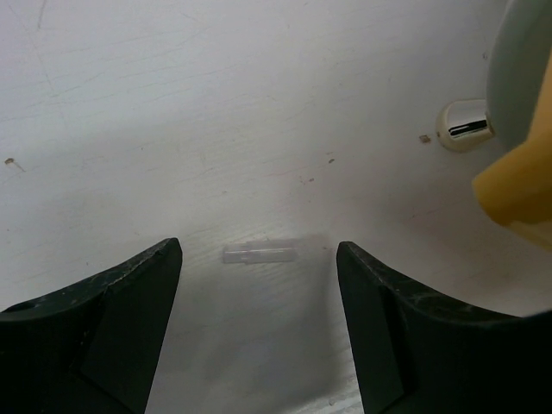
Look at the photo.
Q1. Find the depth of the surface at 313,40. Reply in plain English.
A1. That's 19.1 centimeters.

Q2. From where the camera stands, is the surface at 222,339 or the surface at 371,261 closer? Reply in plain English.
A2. Pretty sure it's the surface at 371,261.

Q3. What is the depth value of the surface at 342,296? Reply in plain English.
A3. 13.8 centimeters or so.

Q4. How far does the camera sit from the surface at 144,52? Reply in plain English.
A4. Depth: 17.7 centimeters.

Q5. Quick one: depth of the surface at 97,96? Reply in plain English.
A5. Somewhere near 16.8 centimeters.

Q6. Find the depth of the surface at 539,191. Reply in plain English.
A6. Roughly 5.6 centimeters from the viewpoint.

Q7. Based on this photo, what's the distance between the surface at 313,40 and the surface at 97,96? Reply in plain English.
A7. About 12.0 centimeters.

